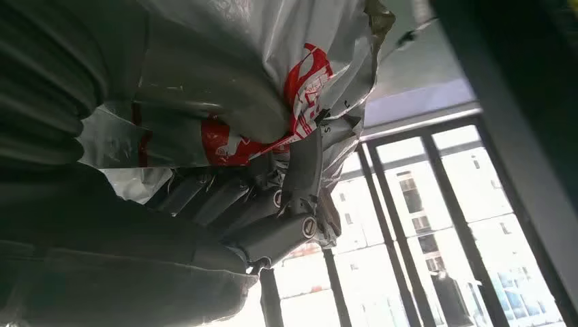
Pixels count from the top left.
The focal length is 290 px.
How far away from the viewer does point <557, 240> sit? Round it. I'd estimate 19 centimetres.
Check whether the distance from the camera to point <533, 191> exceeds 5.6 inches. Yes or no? yes
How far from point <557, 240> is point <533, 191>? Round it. approx 3 centimetres
